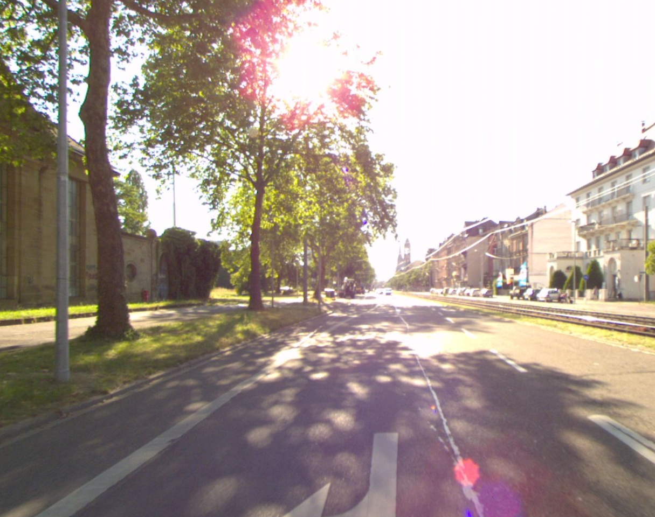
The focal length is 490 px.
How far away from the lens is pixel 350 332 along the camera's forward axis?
17.6 m

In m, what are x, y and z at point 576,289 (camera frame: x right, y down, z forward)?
(26.88, 3.32, 49.48)

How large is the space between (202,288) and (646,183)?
4879cm

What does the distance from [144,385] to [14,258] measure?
680 inches

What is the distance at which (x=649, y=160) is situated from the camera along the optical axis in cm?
5138

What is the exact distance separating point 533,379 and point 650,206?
55140 mm

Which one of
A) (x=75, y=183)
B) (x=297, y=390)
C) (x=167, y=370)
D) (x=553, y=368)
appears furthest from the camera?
(x=75, y=183)

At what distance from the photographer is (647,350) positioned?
9805 mm

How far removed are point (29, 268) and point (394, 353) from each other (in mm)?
19013

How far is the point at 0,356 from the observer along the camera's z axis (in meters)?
11.6

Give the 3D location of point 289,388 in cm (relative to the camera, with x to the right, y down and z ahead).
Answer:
(-59, 220, 830)

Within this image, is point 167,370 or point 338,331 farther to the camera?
point 338,331

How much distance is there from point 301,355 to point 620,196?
58910 millimetres

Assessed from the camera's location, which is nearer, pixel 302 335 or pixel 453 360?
pixel 453 360

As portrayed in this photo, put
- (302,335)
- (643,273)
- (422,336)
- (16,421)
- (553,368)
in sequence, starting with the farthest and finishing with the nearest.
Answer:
(643,273) → (302,335) → (422,336) → (553,368) → (16,421)

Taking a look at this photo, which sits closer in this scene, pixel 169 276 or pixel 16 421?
pixel 16 421

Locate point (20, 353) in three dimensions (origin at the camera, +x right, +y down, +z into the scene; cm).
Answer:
(-684, 220, 1210)

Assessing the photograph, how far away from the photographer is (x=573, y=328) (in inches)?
589

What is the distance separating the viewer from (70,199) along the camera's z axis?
1095 inches

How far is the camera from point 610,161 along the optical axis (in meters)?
62.2

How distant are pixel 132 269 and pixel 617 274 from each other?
47028mm

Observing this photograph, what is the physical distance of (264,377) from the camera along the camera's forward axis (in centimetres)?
941

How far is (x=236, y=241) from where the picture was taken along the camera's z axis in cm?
5183
